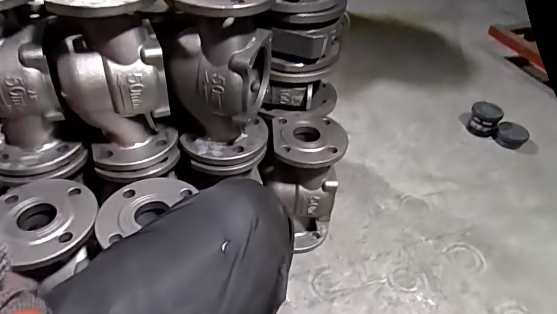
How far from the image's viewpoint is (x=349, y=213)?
99.0 cm

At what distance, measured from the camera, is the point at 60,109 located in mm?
598

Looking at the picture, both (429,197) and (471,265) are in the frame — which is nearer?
(471,265)

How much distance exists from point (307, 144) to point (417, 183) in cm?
48.6

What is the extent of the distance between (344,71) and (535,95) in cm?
74.7

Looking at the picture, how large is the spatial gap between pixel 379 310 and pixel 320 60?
51.3cm

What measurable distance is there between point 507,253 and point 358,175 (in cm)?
39.6

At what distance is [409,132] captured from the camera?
4.101 ft

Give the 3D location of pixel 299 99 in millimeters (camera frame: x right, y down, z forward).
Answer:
(44, -120, 833)

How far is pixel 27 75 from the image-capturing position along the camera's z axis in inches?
21.34

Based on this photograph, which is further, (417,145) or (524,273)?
(417,145)

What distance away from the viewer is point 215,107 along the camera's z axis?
0.629 metres

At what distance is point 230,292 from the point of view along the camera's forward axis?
338mm

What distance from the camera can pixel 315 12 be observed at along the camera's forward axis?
0.694 m

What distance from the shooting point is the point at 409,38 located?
1.658 meters

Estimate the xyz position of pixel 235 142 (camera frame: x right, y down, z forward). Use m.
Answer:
(-0.075, -0.026, 0.706)

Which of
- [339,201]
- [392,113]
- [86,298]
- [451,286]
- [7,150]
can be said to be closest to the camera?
[86,298]

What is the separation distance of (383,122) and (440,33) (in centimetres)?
68.8

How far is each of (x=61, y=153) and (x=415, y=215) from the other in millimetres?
795

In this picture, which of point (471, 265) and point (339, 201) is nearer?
point (471, 265)

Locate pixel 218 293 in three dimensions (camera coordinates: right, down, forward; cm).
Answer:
(-5.0, 11.4, 33.2)

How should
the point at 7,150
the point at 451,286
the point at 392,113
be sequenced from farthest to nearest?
the point at 392,113 → the point at 451,286 → the point at 7,150

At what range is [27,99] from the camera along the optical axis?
22.16 inches
